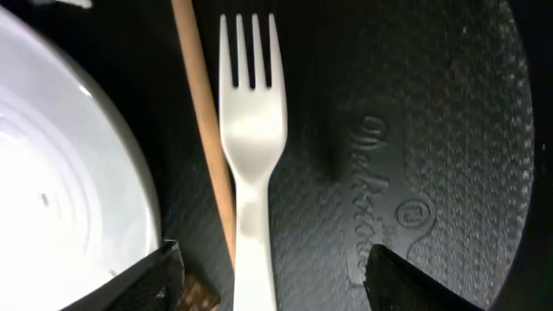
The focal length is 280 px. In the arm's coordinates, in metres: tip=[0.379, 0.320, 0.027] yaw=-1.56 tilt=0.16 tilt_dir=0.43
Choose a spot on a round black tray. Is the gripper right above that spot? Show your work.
Round black tray: pixel (415, 173)
Spot straight below the gripper: (278, 215)
Gap right in the image ≈ 0.055 m
Gap up in the image ≈ 0.022 m
Image right, in the arm's axes = (cos(yaw), sin(yaw)) = (cos(-1.56), sin(-1.56)) = (0.011, -1.000)
Image up, in the arm's axes = (-sin(yaw), cos(yaw)) = (1.000, 0.011)
Move = gap right × image right + gap up × image up = 0.055 × (0.011, -1.000) + 0.022 × (1.000, 0.011) = (0.023, -0.055) m
Goal = tip + move = (0.379, 0.320) + (0.023, -0.055) = (0.402, 0.265) m
Distance to move = √(0.023² + (-0.055)²) = 0.060 m
Lined up (within 0.02 m)? 0.060 ≥ 0.02, so no
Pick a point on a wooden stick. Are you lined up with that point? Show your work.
Wooden stick: pixel (203, 130)
Spot straight below the gripper: (278, 215)
Gap right in the image ≈ -0.029 m
Gap up in the image ≈ 0.039 m
Image right, in the arm's axes = (cos(yaw), sin(yaw)) = (cos(-1.56), sin(-1.56)) = (0.011, -1.000)
Image up, in the arm's axes = (-sin(yaw), cos(yaw)) = (1.000, 0.011)
Move = gap right × image right + gap up × image up = -0.029 × (0.011, -1.000) + 0.039 × (1.000, 0.011) = (0.039, 0.029) m
Goal = tip + move = (0.379, 0.320) + (0.039, 0.029) = (0.418, 0.349) m
Distance to move = √(0.039² + 0.029²) = 0.049 m
Lined up (within 0.02 m)? 0.049 ≥ 0.02, so no
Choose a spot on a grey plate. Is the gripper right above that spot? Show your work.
Grey plate: pixel (70, 190)
Spot straight below the gripper: (278, 215)
Gap right in the image ≈ -0.094 m
Gap up in the image ≈ 0.009 m
Image right, in the arm's axes = (cos(yaw), sin(yaw)) = (cos(-1.56), sin(-1.56)) = (0.011, -1.000)
Image up, in the arm's axes = (-sin(yaw), cos(yaw)) = (1.000, 0.011)
Move = gap right × image right + gap up × image up = -0.094 × (0.011, -1.000) + 0.009 × (1.000, 0.011) = (0.008, 0.094) m
Goal = tip + move = (0.379, 0.320) + (0.008, 0.094) = (0.387, 0.414) m
Distance to move = √(0.008² + 0.094²) = 0.094 m
Lined up (within 0.02 m)? 0.094 ≥ 0.02, so no
